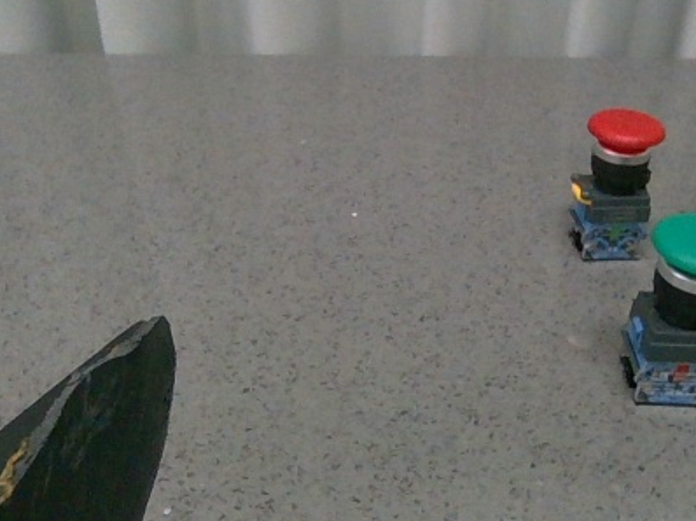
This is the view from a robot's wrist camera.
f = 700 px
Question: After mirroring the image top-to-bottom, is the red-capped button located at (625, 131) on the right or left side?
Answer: right

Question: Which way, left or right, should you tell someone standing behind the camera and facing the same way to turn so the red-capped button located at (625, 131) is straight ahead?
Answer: right

